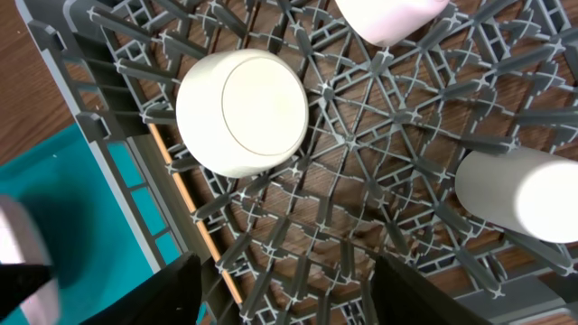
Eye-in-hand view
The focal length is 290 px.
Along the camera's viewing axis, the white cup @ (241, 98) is 22.7cm out.
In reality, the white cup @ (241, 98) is 11.2cm wide.
